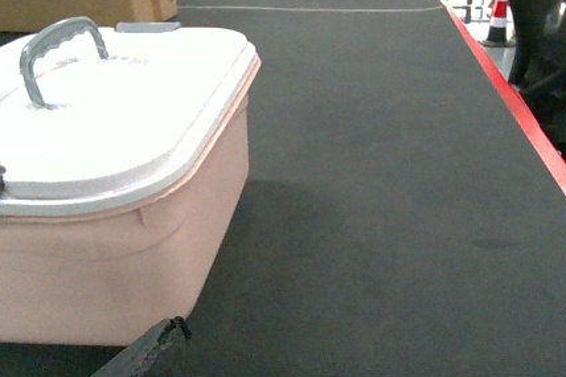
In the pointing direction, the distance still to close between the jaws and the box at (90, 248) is 7 inches.
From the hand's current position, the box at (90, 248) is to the left.
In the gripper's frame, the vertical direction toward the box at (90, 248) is down.
